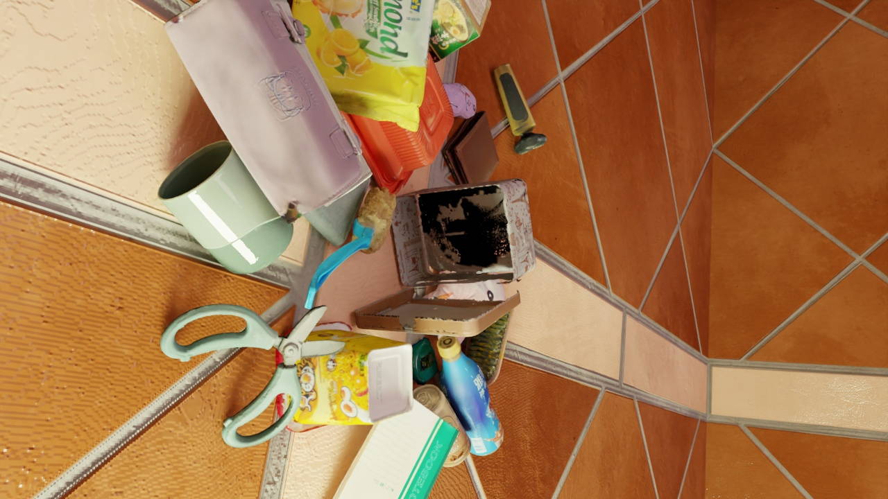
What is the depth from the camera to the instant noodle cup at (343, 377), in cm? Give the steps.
Opposite edges: (297, 374), (413, 374)
Real size across the line of sight ~ 12.6 cm
Size in pixels = 413 - 297 = 116 px
Focal length ~ 640 px
Depth = focal length * real size / size in pixels = 640 * 12.6 / 116 = 69.5 cm
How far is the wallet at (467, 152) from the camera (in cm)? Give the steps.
Opposite edges: (465, 119), (483, 183)
Real size across the line of sight ~ 10.6 cm
Size in pixels = sqrt((483 - 465)**2 + (183 - 119)**2) = 66 px
Depth = focal length * real size / size in pixels = 640 * 10.6 / 66 = 102.8 cm
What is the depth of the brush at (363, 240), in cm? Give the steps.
Opposite edges: (388, 191), (310, 308)
Real size across the line of sight ~ 15.6 cm
Size in pixels = sqrt((388 - 310)**2 + (308 - 191)**2) = 141 px
Depth = focal length * real size / size in pixels = 640 * 15.6 / 141 = 70.8 cm
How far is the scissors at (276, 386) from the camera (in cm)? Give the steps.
Opposite edges: (160, 345), (345, 345)
Real size across the line of sight ~ 17.9 cm
Size in pixels = 345 - 160 = 185 px
Depth = focal length * real size / size in pixels = 640 * 17.9 / 185 = 61.9 cm
